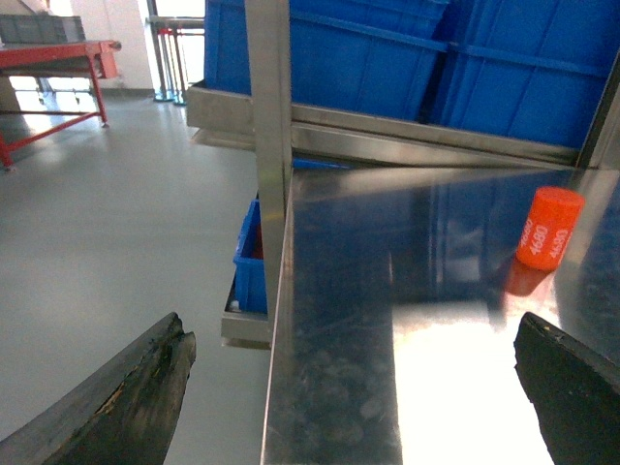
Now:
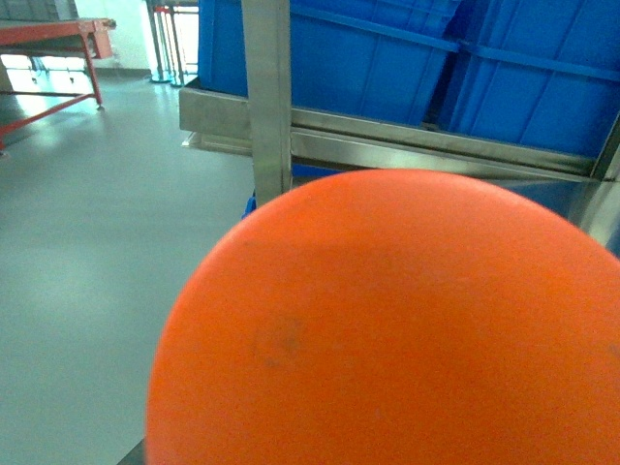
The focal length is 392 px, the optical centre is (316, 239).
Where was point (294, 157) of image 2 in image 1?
[294, 150]
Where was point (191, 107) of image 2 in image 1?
[197, 104]
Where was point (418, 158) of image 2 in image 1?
[412, 149]
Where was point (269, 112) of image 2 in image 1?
[271, 107]
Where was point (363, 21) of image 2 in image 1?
[357, 24]
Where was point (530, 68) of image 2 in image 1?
[514, 64]
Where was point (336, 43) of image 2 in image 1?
[332, 45]
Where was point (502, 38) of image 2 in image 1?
[486, 37]
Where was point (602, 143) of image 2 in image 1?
[585, 135]
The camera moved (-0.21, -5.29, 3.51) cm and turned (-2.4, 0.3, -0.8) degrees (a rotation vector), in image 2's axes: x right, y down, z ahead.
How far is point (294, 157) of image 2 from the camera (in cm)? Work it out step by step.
Same point in image 1: (294, 150)
Lens distortion: small
Corrected for the turn = (294, 150) rotated by (2.4, -0.3, 0.8) degrees = (293, 132)
Disparity in y = 132 − 157 = -25 px
Pixels from centre = 132 − 239 = -107 px
Depth = (focal length × move down − pixels from centre × move ahead) / disparity = (392 × (-5.29) − (-107) × 3.51) / (-25) = (-2073.68 − (-375.57)) / (-25) = -1698.11 / (-25) = 67.9 cm
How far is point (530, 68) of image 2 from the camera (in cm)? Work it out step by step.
Same point in image 1: (514, 64)
Lens distortion: small
Corrected for the turn = (514, 64) rotated by (2.4, -0.3, 0.8) degrees = (518, 47)
Disparity in y = 47 − 68 = -21 px
Pixels from centre = 47 − 239 = -192 px
Depth = (focal length × move down − pixels from centre × move ahead) / disparity = (392 × (-5.29) − (-192) × 3.51) / (-21) = (-2073.68 − (-673.92)) / (-21) = -1399.76 / (-21) = 66.7 cm
